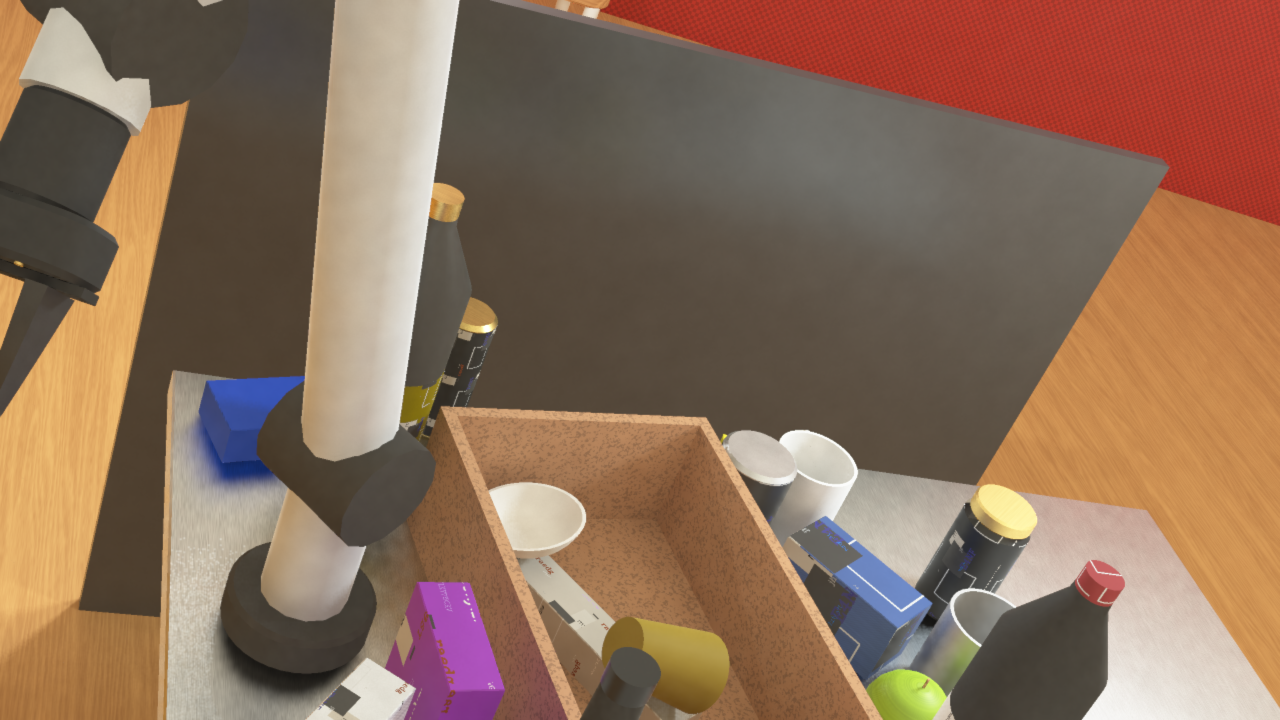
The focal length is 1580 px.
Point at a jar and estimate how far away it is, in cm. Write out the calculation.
Pixel: (978, 546)
Edges: (935, 618), (1015, 493)
Span in pixels = √((1015 - 935)² + (618 - 493)²) = 148 px
Actual span ≈ 14.3 cm
Distance = focal length · actual span / span in pixels = 1580 · 14.3 / 148 = 152.7 cm
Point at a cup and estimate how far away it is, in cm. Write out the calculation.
Pixel: (678, 660)
Edges: (610, 628), (724, 685)
Span in pixels = √((724 - 610)² + (685 - 628)²) = 127 px
Actual span ≈ 9.9 cm
Distance = focal length · actual span / span in pixels = 1580 · 9.9 / 127 = 123.2 cm
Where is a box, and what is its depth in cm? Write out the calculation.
Pixel: (856, 595)
Edges: (821, 518), (901, 651)
Span in pixels = √((901 - 821)² + (651 - 518)²) = 155 px
Actual span ≈ 14.1 cm
Distance = focal length · actual span / span in pixels = 1580 · 14.1 / 155 = 143.7 cm
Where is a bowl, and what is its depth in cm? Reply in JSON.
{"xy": [538, 517], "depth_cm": 136.3}
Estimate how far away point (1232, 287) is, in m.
4.188
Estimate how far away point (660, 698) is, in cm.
121.3
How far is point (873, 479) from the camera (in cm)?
168.7
